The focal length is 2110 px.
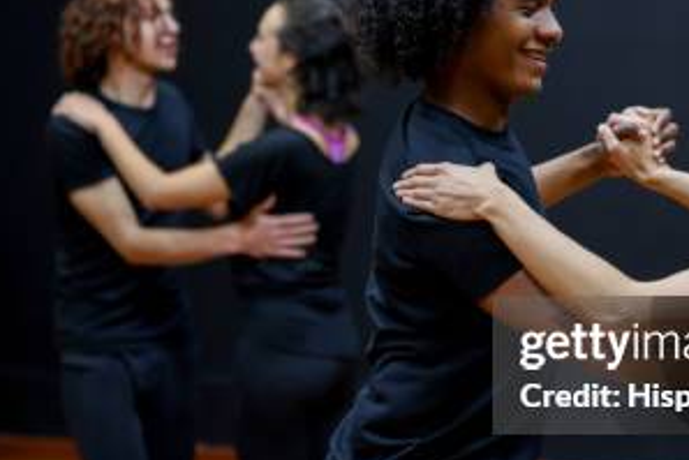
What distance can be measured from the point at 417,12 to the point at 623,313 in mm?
475

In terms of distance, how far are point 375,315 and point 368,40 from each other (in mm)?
371

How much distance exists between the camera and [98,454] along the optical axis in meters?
4.39

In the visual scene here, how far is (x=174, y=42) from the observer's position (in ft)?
14.9

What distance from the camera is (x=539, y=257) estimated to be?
8.66 ft

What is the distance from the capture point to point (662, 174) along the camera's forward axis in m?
3.18

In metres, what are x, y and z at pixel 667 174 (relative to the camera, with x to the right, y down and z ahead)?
(0.49, -0.08, 3.19)

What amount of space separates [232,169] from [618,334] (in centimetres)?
162

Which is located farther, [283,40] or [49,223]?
[49,223]

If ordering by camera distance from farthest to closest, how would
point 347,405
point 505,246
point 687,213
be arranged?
1. point 687,213
2. point 347,405
3. point 505,246

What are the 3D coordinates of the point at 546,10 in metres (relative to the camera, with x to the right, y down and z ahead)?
(0.27, -0.29, 2.81)

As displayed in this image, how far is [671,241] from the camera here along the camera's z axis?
653 centimetres

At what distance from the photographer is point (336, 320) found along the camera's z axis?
427cm

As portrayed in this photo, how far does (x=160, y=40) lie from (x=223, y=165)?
358 millimetres

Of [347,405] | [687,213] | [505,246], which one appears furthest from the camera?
[687,213]

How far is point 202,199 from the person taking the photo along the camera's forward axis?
4.32m

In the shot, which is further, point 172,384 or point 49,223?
point 49,223

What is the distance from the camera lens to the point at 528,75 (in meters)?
2.78

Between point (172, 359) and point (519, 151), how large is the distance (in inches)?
72.7

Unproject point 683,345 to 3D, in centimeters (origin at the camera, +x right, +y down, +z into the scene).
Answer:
(45, 15, 283)

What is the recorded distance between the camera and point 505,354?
8.93 ft

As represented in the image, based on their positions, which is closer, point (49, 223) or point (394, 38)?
point (394, 38)

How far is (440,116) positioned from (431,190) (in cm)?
16
